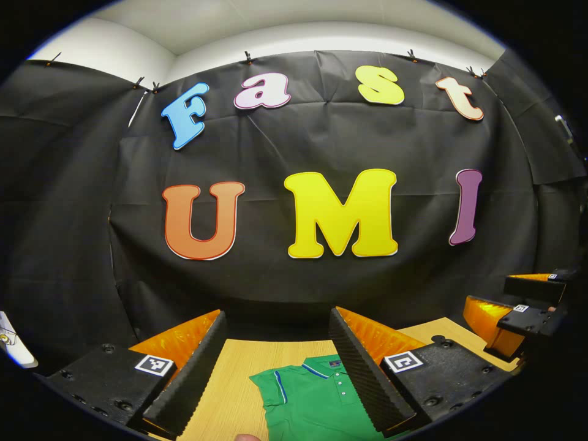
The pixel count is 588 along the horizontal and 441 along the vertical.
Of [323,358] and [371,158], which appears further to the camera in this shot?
[371,158]

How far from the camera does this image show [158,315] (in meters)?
0.536

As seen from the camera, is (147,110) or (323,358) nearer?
(323,358)

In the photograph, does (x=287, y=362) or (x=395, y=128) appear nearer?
(x=287, y=362)

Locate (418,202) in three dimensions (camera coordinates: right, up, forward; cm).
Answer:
(38.3, 6.3, 51.3)

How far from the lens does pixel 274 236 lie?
0.557 meters

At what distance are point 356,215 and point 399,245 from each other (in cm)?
17.0

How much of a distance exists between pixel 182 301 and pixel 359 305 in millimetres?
588

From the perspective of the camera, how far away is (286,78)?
0.564m

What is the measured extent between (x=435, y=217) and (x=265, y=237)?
1.746 feet

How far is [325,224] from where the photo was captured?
21.57 inches

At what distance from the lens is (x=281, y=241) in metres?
0.555

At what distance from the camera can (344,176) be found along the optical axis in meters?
0.553

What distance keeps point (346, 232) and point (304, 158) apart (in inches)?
10.90

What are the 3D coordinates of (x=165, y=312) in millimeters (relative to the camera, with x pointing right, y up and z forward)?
(-472, -391, 539)

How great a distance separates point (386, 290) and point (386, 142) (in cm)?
53.1

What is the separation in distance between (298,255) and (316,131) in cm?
43.8

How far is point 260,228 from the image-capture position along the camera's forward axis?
56.2 cm

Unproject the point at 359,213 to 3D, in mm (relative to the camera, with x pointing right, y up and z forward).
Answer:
(187, 23, 540)

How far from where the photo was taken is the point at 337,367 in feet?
1.202

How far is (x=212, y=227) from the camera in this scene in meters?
0.567
